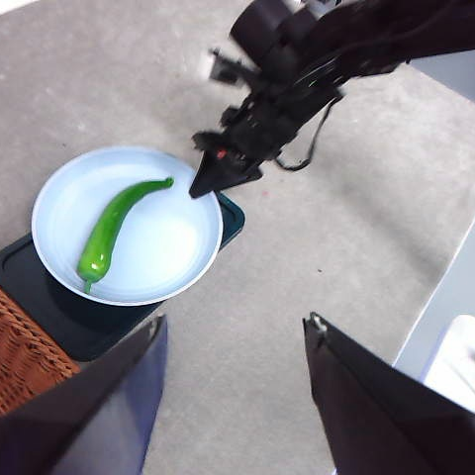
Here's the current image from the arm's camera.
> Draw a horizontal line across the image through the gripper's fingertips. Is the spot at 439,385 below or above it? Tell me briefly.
The spot at 439,385 appears below the gripper's fingertips in the image.
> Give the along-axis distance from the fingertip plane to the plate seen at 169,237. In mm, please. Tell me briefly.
The plate is 392 mm ahead.
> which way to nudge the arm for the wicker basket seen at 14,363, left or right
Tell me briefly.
left
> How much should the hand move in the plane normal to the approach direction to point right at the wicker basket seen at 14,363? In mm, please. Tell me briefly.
The gripper should go 202 mm left and 178 mm down.
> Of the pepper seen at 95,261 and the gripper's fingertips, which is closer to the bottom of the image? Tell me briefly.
The gripper's fingertips are closer to the bottom edge than the pepper seen at 95,261.
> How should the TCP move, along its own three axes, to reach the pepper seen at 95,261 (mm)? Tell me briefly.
Go 149 mm left, 116 mm down and 316 mm forward.
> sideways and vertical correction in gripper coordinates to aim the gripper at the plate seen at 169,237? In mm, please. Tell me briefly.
Move 82 mm left and 116 mm down.
